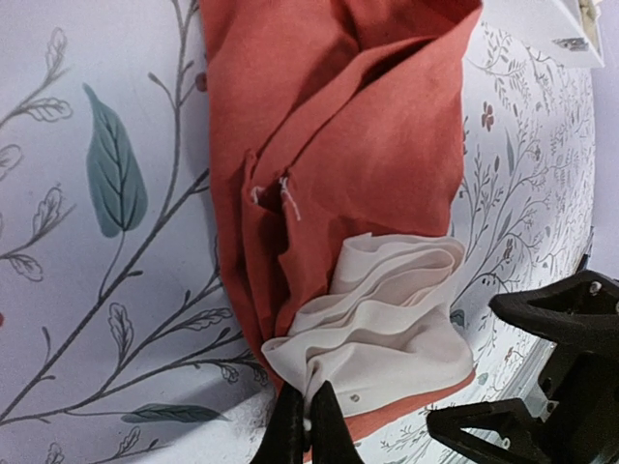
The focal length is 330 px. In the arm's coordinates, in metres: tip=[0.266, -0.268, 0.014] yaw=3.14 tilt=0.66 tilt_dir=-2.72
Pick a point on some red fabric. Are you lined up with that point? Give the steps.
Red fabric: pixel (334, 94)
Going straight down, the gripper lands at: (285, 374)
Gap right in the image ~ 0.007 m
Gap up in the image ~ 0.086 m
Image right, in the arm's axes = (cos(yaw), sin(yaw)) = (cos(3.14), sin(3.14)) = (-1.000, 0.002)
Image up, in the arm's axes = (-sin(yaw), cos(yaw)) = (-0.002, -1.000)
Move = gap right * image right + gap up * image up = 0.007 * (-1.000, 0.002) + 0.086 * (-0.002, -1.000) = (-0.007, -0.086) m
Goal = tip + move = (0.266, -0.268) + (-0.007, -0.086) = (0.259, -0.354) m
Distance to move = sqrt((-0.007)**2 + (-0.086)**2) = 0.086 m
Lined up (within 0.02 m)? 0.086 >= 0.02, so no
